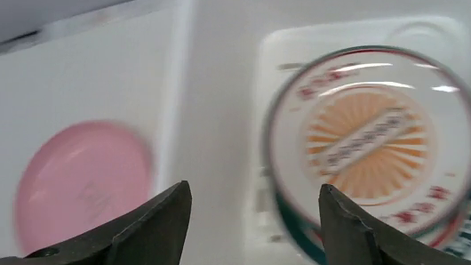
Give a pixel on an orange-centred plate, and its distance along the optical axis in millimetres. Answer "missing" if you can't see it.
Answer:
[375, 144], 324 millimetres
